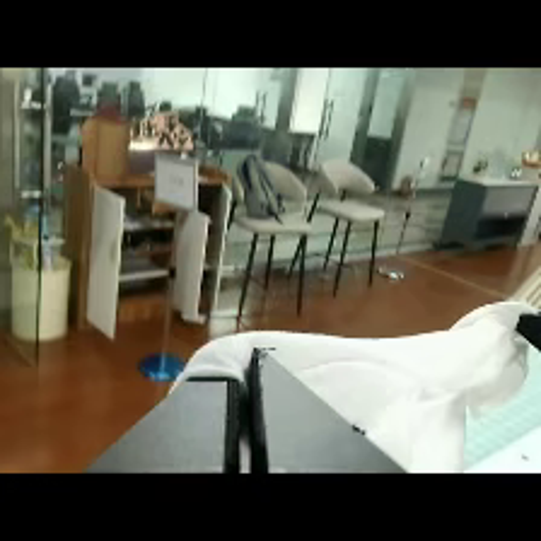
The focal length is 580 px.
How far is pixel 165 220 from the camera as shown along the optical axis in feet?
11.507

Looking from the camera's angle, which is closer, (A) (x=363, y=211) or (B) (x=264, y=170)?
(B) (x=264, y=170)

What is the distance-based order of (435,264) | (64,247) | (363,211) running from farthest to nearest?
(435,264) → (363,211) → (64,247)

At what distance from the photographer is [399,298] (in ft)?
17.594

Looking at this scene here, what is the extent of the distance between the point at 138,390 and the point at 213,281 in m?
1.036

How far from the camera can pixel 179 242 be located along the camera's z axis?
3.627m

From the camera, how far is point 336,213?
4.899 meters

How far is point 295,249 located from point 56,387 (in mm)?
2824

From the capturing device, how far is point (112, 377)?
326.9 cm

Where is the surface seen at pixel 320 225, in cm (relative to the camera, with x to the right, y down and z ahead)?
(66.5, -52.6, 562.6)

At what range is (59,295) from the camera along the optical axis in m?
3.428

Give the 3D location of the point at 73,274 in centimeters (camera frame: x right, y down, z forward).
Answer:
(-108.4, -3.6, 354.0)

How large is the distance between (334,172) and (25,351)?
2.780 meters

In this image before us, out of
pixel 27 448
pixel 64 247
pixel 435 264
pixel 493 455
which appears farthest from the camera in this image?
pixel 435 264

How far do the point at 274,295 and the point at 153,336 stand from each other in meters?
1.337

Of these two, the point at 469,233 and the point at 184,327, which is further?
the point at 469,233

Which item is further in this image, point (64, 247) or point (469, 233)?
point (469, 233)

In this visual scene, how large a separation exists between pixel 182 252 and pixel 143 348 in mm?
651

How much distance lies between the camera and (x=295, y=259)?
5.332m

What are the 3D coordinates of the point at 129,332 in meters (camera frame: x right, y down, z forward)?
(-0.801, 0.342, 3.810)

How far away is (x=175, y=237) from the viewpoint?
3.610 m

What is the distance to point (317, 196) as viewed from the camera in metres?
5.028

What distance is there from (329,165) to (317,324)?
52.65 inches
